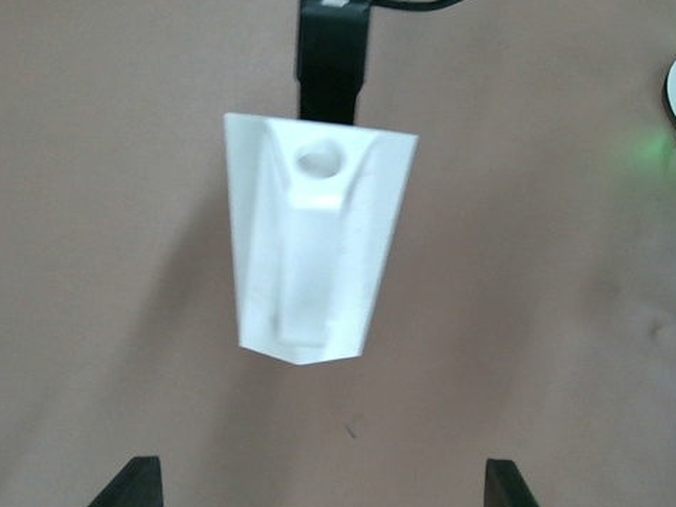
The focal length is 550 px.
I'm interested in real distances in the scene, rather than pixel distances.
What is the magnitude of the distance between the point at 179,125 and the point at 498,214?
0.41m

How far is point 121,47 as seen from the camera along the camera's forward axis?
64.2 centimetres

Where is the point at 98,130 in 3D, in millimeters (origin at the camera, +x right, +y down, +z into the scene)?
(-263, -134, 619)

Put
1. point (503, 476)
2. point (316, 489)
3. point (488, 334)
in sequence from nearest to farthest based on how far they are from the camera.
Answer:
1. point (503, 476)
2. point (316, 489)
3. point (488, 334)

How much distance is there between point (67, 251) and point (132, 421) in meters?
0.19

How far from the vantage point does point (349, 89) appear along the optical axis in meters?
0.30

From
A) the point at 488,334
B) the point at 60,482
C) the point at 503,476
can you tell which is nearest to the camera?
the point at 503,476

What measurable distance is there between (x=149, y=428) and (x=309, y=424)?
0.562ft

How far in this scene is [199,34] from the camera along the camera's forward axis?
0.67m

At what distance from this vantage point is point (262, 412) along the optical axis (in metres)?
0.60

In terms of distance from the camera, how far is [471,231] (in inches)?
27.67

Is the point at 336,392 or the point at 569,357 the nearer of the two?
the point at 336,392

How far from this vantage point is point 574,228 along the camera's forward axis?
2.430 feet

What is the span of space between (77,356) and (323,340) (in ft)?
1.38

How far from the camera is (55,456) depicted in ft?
1.80

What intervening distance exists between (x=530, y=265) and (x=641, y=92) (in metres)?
0.34

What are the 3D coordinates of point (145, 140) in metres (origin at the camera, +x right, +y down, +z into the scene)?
(-0.215, -0.125, 0.629)

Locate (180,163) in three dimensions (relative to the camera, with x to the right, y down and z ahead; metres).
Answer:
(-0.178, -0.101, 0.634)

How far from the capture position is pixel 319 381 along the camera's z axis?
2.051ft

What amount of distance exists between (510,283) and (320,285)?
1.681 feet

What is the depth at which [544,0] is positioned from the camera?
0.80 m

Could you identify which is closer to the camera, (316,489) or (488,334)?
(316,489)

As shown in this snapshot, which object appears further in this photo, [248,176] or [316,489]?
[316,489]
